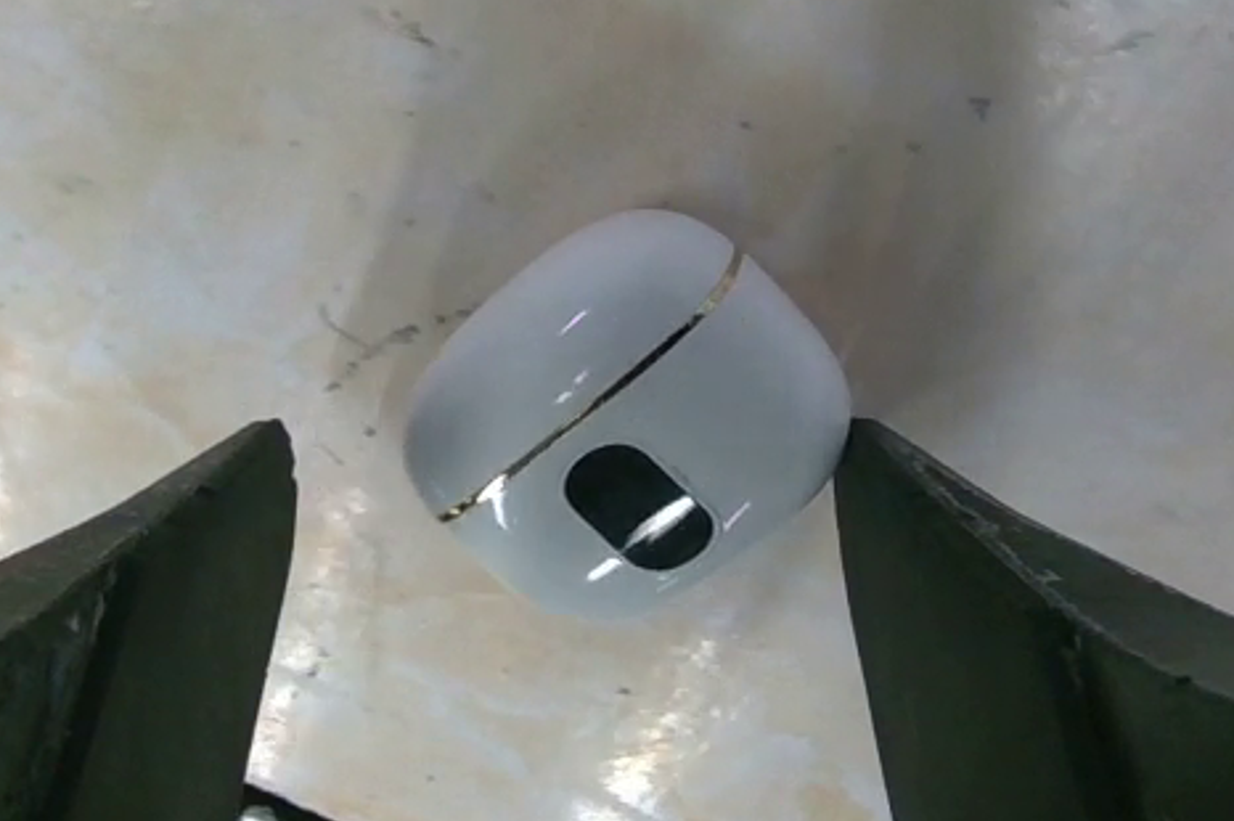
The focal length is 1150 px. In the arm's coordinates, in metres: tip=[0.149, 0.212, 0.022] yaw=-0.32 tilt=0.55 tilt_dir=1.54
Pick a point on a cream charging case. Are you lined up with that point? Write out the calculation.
Cream charging case: pixel (628, 422)
Going straight down, the gripper lands at: (563, 441)
Offset right in the image: about 0.010 m
Offset up in the image: about 0.010 m
Image right, in the arm's axes = (cos(yaw), sin(yaw)) = (cos(-0.32), sin(-0.32)) = (0.949, -0.315)
Image up, in the arm's axes = (-sin(yaw), cos(yaw)) = (0.315, 0.949)
Move = offset right * image right + offset up * image up = 0.010 * (0.949, -0.315) + 0.010 * (0.315, 0.949) = (0.013, 0.006) m
Goal = tip + move = (0.149, 0.212) + (0.013, 0.006) = (0.162, 0.218) m
Length of the move = sqrt(0.013^2 + 0.006^2) = 0.014 m
Lined up (within 0.02 m)? 0.014 < 0.02, so yes
